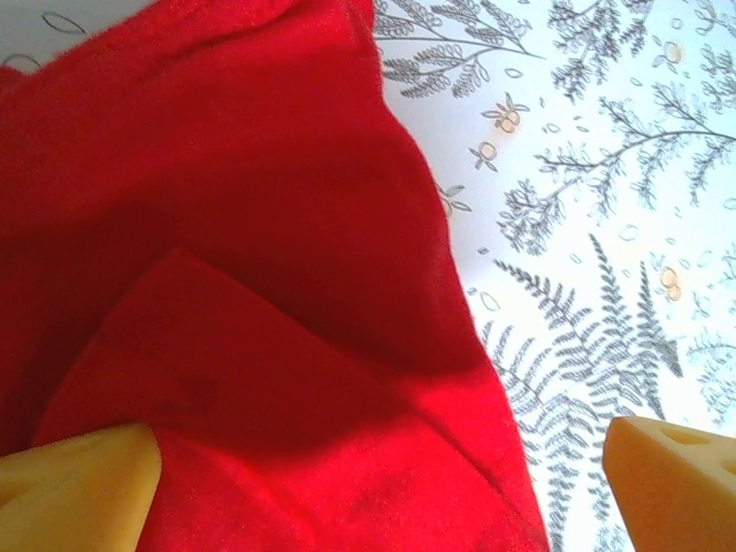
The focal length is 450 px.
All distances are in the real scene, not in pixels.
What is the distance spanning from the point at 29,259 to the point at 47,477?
0.047 m

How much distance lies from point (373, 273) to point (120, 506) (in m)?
0.072

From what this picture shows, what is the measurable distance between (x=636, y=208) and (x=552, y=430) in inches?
3.56

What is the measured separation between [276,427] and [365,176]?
0.067 metres

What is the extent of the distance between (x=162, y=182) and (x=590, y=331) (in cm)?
14.3

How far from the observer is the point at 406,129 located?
13.3cm

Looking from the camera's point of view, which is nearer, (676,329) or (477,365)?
(477,365)

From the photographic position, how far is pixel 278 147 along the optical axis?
111 millimetres

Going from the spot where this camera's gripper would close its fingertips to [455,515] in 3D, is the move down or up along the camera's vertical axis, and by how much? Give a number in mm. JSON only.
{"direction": "down", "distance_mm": 31}

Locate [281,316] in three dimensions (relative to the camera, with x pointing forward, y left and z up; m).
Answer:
(0.110, 0.022, -0.010)

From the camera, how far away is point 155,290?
3.97 inches

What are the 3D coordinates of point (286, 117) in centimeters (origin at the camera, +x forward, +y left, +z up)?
(11.3, 2.1, 4.0)

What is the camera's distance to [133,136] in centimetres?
10.0

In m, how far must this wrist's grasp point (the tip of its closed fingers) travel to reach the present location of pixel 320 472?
0.024

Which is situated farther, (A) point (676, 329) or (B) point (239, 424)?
(A) point (676, 329)

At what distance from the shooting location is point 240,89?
11.0 cm

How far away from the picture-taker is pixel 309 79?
117mm

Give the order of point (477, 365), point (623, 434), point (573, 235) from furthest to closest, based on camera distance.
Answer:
point (573, 235) → point (477, 365) → point (623, 434)

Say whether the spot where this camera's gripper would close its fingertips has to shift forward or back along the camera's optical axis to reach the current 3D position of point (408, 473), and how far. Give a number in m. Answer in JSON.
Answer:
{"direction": "forward", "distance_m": 0.022}

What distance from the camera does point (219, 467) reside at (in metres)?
0.102

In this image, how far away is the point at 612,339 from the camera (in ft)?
0.529

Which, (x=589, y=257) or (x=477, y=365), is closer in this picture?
(x=477, y=365)

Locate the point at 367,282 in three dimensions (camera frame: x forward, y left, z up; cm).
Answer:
(11.6, 0.1, -0.1)

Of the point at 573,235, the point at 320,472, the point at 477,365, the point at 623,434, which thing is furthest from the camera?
the point at 573,235

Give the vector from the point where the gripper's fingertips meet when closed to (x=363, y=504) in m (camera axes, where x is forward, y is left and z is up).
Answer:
(0.018, 0.004, -0.023)

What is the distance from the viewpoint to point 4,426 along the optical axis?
9.1 cm

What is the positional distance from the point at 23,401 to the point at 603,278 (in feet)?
0.567
